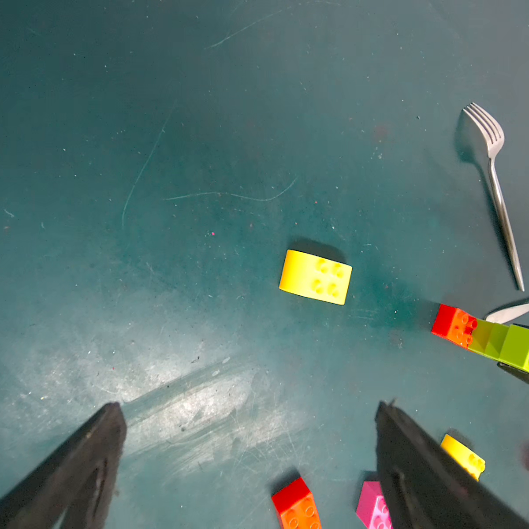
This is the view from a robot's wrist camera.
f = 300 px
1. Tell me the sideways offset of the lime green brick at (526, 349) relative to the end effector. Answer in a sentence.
With respect to the gripper tips, the lateral displacement of the lime green brick at (526, 349) is 23.0 cm right.
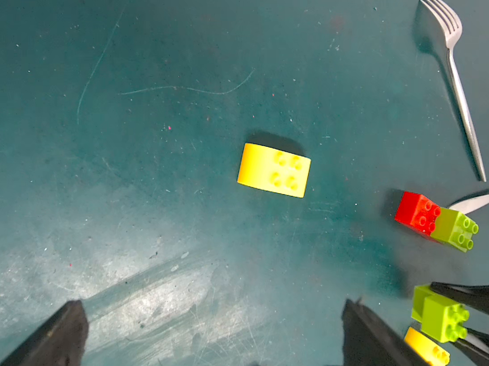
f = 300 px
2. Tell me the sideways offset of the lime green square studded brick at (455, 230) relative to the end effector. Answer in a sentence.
With respect to the gripper tips, the lateral displacement of the lime green square studded brick at (455, 230) is 23.6 cm right.
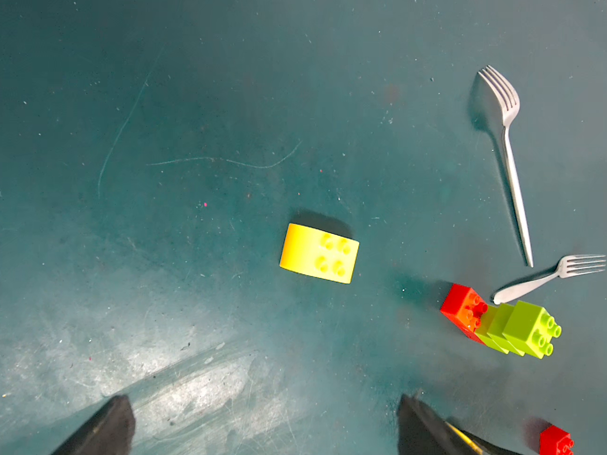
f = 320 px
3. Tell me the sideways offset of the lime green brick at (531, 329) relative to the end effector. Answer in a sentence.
With respect to the gripper tips, the lateral displacement of the lime green brick at (531, 329) is 21.4 cm right.
